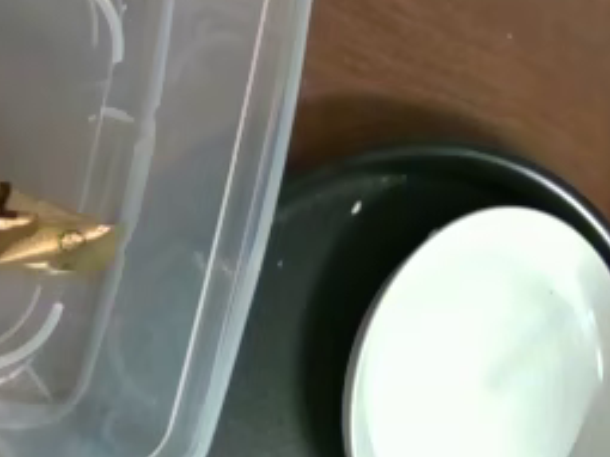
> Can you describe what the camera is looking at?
The view looks down on a brown surface with a clear plastic container on the left and a dark round dish beside it. A white round dish sits on the dark one at the lower right, and a shiny, crumpled piece of something shows at the left edge.
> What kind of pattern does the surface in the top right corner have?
It has a wood-grain pattern with fine streaks.
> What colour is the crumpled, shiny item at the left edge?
It is gold.
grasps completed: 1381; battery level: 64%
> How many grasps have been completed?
1381 grasps
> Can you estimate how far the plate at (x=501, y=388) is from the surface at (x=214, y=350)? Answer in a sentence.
The Euclidean distance from the surface at (x=214, y=350) to the plate at (x=501, y=388) measures 8.9 in.
